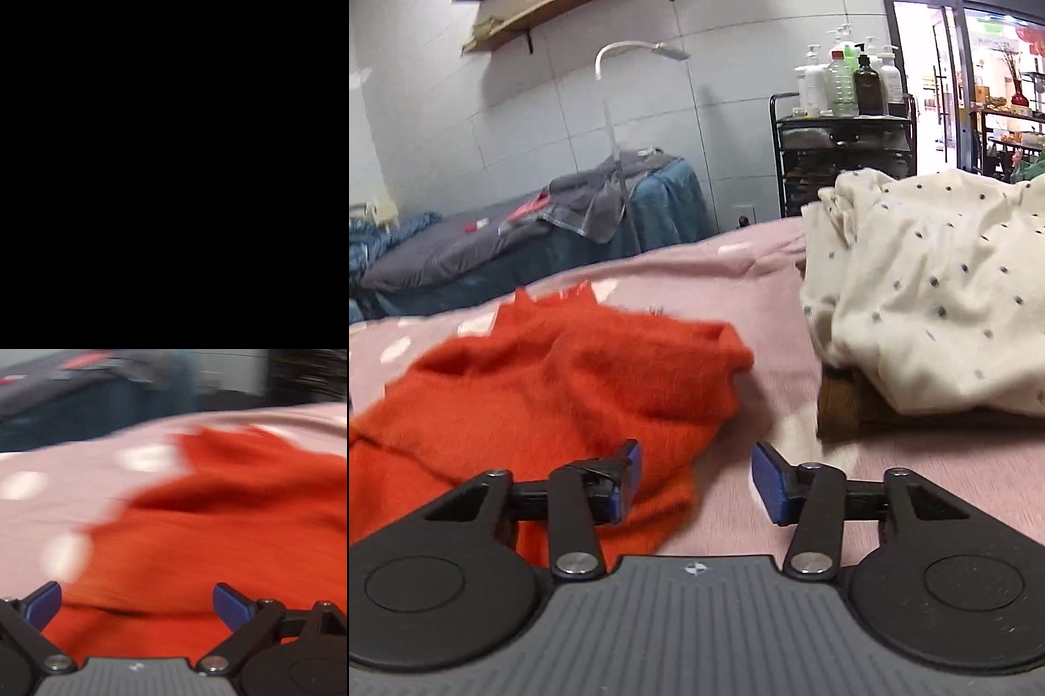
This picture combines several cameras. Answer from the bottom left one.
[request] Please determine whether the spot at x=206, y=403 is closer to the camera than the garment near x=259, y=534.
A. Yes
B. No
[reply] B.
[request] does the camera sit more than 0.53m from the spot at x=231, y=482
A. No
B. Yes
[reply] A.
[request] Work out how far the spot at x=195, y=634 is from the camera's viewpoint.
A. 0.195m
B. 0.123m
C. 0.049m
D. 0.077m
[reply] A.
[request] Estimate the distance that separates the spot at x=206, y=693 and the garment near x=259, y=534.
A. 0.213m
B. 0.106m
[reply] A.
